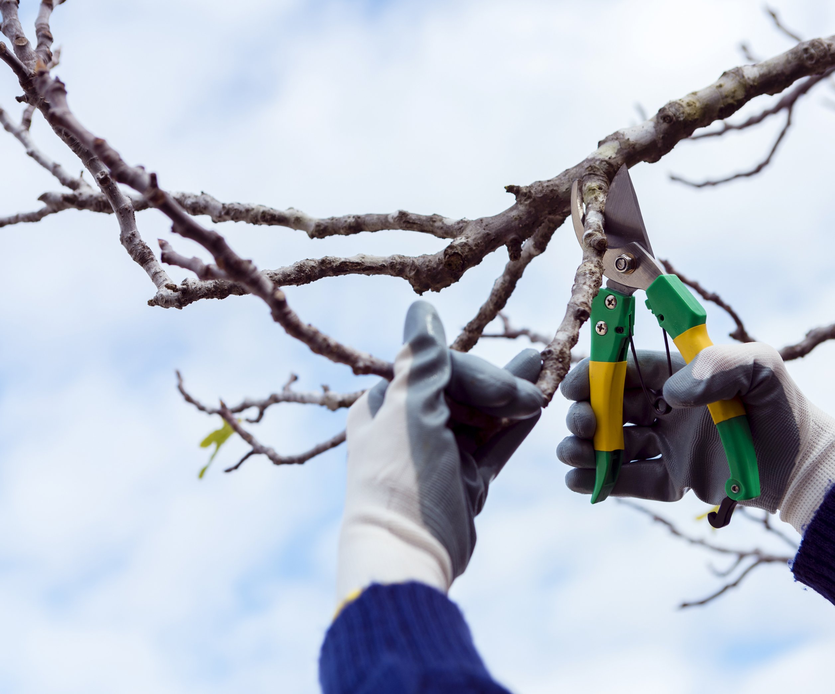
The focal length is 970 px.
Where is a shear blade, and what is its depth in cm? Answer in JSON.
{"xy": [625, 214], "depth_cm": 66.1}
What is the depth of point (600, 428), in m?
0.640
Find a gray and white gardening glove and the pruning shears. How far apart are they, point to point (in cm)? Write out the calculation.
Gray and white gardening glove: pixel (426, 459), depth ≈ 47.9 cm
Pruning shears: pixel (619, 337), depth ≈ 63.1 cm
Difference across the image ≈ 14.1 cm
Depth difference = 63.1 - 47.9 = 15.2 cm
Distance = sqrt(difference across the image^2 + depth difference^2) = sqrt(14.1^2 + 15.2^2) = 20.7 cm
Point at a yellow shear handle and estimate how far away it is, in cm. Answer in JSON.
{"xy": [689, 353], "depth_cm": 61.1}
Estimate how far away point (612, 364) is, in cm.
63.1
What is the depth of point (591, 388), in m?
0.645
